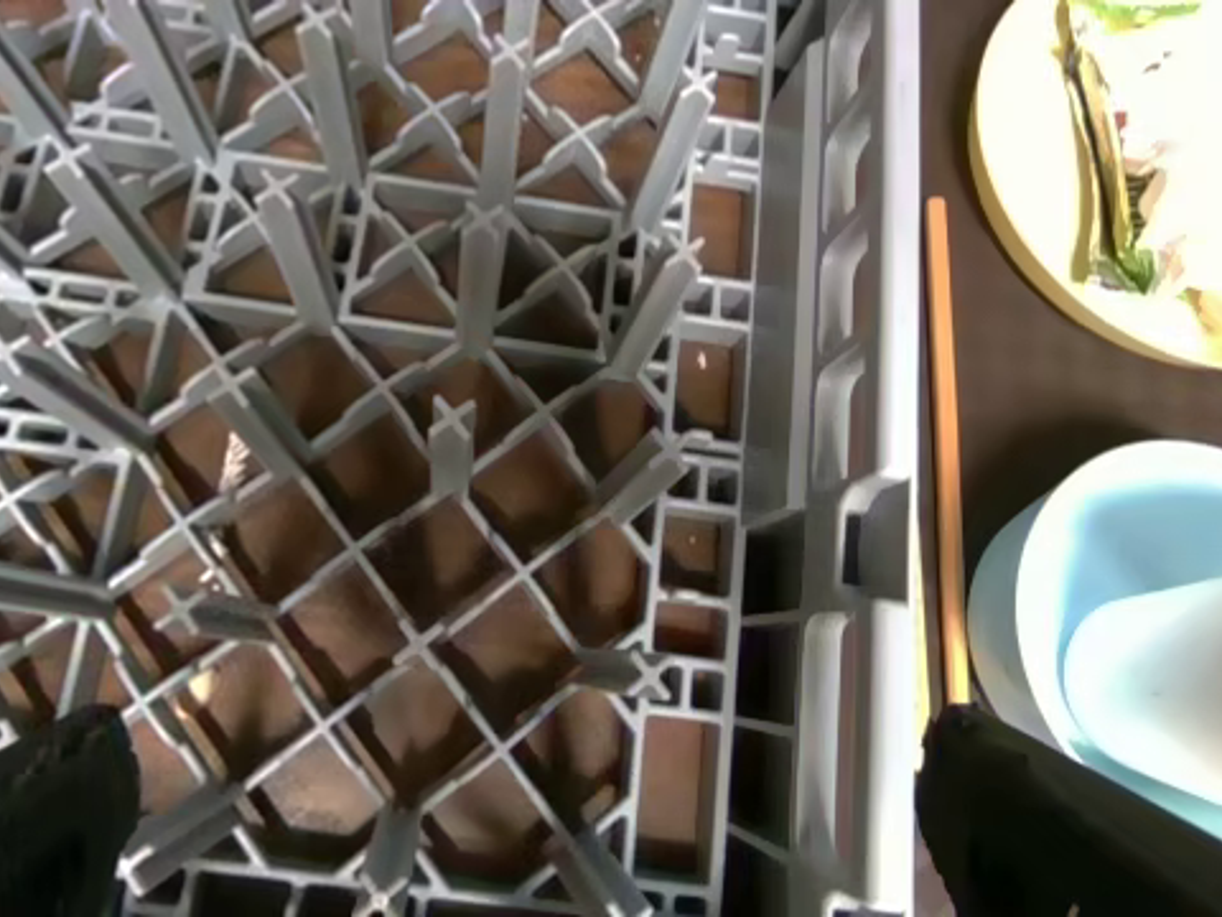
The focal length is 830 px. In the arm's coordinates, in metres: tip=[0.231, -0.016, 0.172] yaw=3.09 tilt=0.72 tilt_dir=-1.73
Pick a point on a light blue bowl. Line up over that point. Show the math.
Light blue bowl: at (1172, 513)
Going straight down, the gripper lands at: (464, 705)
Offset right in the picture: about 0.231 m
Offset up in the picture: about 0.062 m
Picture right, in the arm's axes = (cos(yaw), sin(yaw)) = (cos(3.09), sin(3.09)) = (-0.999, 0.052)
Picture up, in the arm's axes = (-sin(yaw), cos(yaw)) = (-0.052, -0.999)
Move = offset right * picture right + offset up * picture up = 0.231 * (-0.999, 0.052) + 0.062 * (-0.052, -0.999) = (-0.234, -0.050) m
Goal = tip + move = (0.231, -0.016) + (-0.234, -0.050) = (-0.003, -0.066) m
Length of the move = sqrt((-0.234)^2 + (-0.050)^2) = 0.239 m
Lined up before moving (within 0.02 m)? 0.239 >= 0.02, so no
